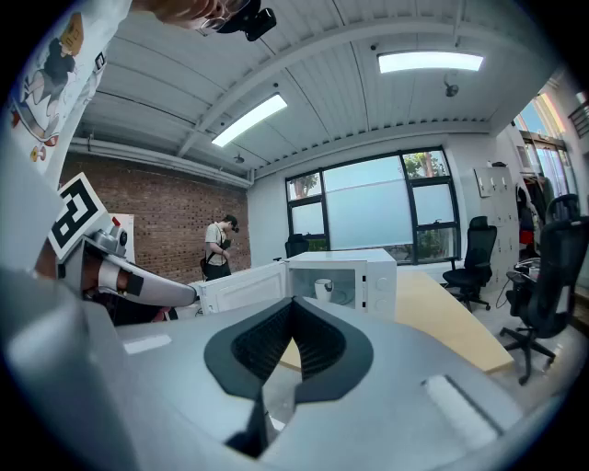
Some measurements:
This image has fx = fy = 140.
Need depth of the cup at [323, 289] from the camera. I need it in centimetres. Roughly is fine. 56
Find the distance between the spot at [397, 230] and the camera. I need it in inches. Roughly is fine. 87
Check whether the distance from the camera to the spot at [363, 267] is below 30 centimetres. No.
